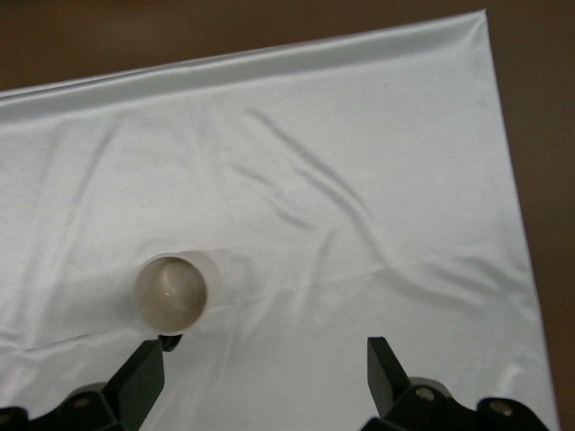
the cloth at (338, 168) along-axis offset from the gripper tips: 0.329 metres.
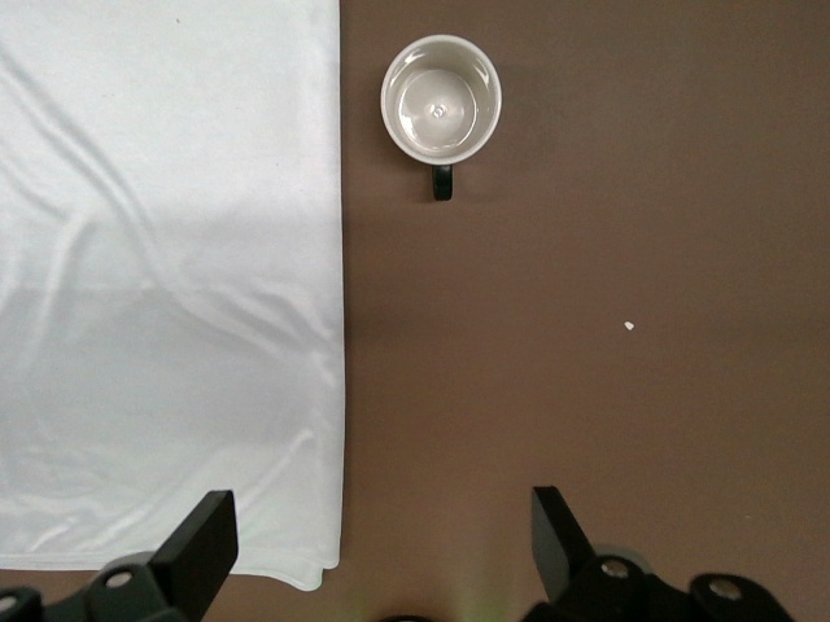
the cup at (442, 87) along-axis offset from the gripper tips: 0.327 metres.
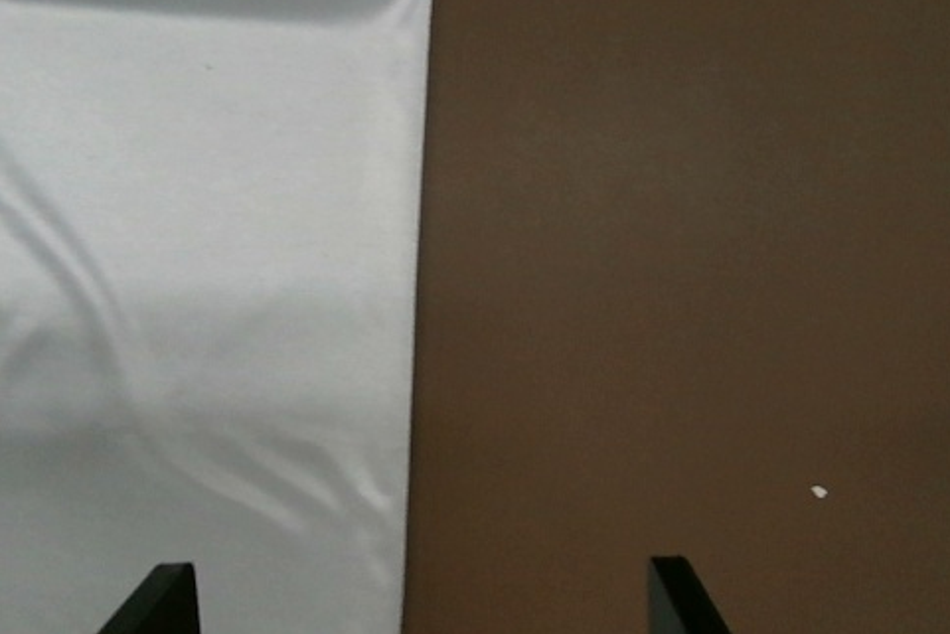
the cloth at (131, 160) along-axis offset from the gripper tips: 0.370 metres.
